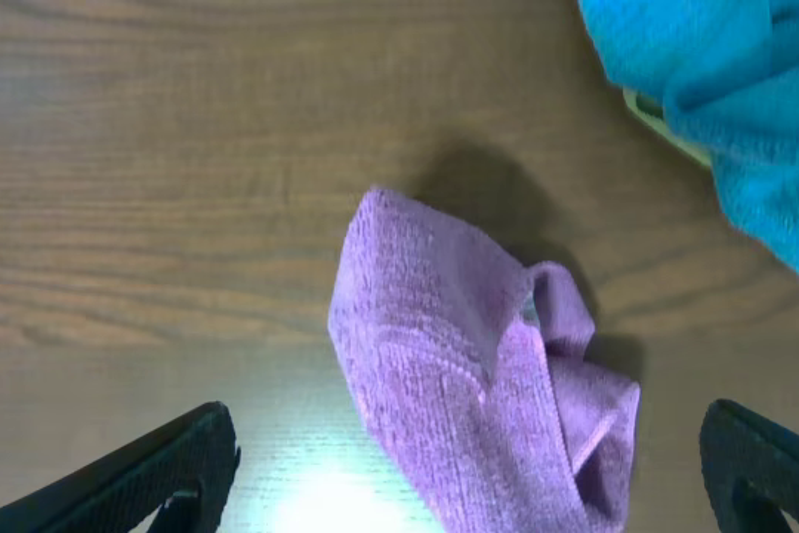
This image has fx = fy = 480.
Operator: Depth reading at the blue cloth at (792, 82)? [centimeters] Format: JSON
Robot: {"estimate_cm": 19.4}
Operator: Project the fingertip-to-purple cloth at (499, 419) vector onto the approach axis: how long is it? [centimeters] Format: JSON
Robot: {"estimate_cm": 10.3}
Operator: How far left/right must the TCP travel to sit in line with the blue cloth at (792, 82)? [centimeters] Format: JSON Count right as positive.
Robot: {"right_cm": 13.5}
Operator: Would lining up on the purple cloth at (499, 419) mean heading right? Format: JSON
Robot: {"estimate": true}
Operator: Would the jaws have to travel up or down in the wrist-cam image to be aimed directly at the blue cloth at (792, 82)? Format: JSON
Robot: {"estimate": "up"}
